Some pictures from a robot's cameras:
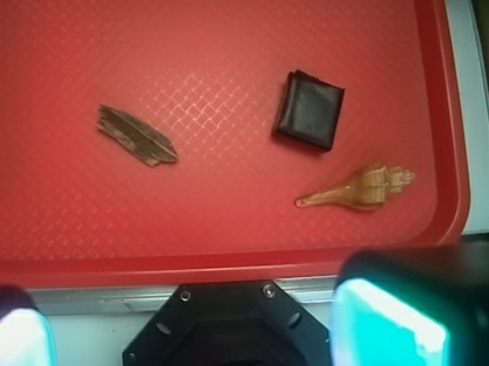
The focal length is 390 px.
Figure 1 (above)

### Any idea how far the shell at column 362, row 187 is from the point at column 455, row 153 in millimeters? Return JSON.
{"result_mm": 83}

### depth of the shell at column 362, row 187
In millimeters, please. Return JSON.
{"result_mm": 285}

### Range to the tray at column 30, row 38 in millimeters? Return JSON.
{"result_mm": 279}

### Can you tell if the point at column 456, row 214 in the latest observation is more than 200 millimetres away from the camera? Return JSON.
{"result": true}

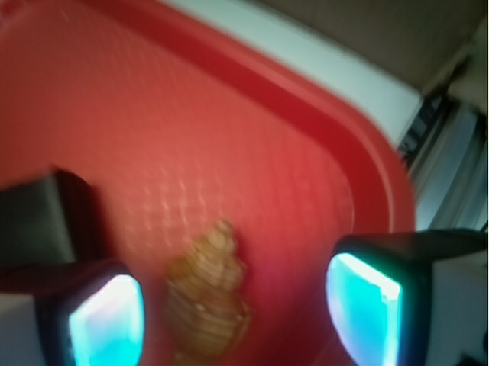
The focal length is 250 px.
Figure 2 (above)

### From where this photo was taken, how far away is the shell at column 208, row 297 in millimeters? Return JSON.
{"result_mm": 97}

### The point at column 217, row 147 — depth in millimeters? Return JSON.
{"result_mm": 122}

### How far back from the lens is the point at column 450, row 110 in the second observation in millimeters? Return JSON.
{"result_mm": 112}

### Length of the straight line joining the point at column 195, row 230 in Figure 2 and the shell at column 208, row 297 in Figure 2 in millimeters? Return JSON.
{"result_mm": 29}

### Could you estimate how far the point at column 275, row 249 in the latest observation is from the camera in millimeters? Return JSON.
{"result_mm": 109}

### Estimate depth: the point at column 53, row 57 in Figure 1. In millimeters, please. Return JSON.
{"result_mm": 281}

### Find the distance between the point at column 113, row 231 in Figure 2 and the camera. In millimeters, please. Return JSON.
{"result_mm": 112}

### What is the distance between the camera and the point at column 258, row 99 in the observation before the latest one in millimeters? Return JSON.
{"result_mm": 302}

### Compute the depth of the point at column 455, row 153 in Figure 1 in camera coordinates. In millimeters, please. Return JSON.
{"result_mm": 305}

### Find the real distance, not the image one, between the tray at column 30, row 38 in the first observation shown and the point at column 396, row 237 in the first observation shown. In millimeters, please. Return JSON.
{"result_mm": 327}

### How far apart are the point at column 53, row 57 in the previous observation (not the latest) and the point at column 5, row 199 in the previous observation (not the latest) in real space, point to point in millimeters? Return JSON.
{"result_mm": 116}

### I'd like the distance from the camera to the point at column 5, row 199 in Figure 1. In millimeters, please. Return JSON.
{"result_mm": 270}

